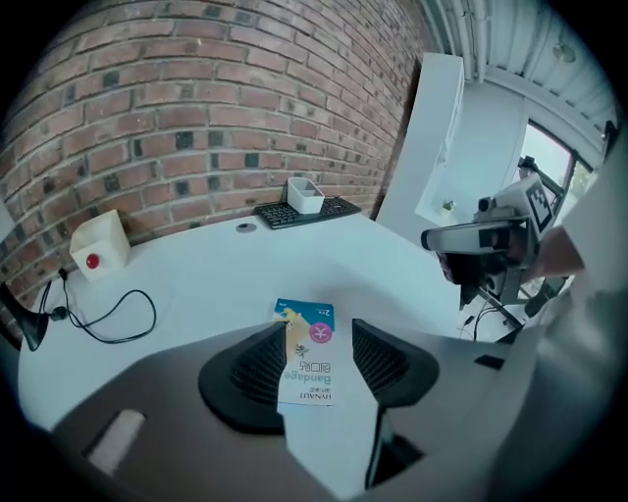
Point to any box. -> (309,354)
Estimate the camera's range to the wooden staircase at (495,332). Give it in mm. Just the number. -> Not in this picture.
